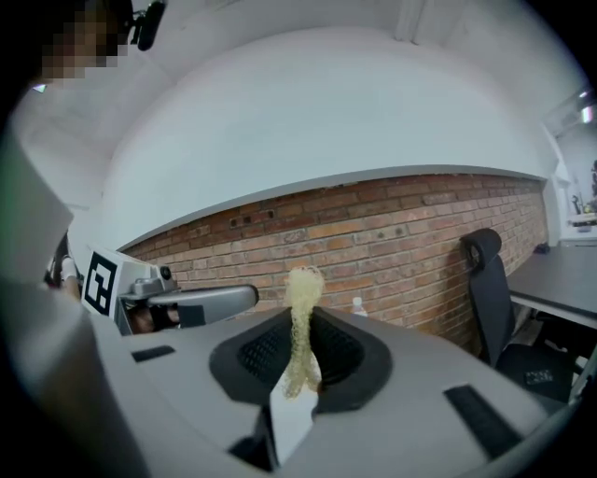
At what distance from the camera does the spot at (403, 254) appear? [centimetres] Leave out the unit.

52.2

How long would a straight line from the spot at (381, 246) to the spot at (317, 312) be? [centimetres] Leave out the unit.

54.2

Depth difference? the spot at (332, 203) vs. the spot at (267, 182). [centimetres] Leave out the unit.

10.6

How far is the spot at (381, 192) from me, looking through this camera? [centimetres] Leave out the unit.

54.4

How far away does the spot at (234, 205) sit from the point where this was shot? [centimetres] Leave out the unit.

55.7

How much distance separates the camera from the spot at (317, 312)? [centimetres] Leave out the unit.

9.2

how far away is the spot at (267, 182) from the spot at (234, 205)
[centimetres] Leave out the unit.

19.8

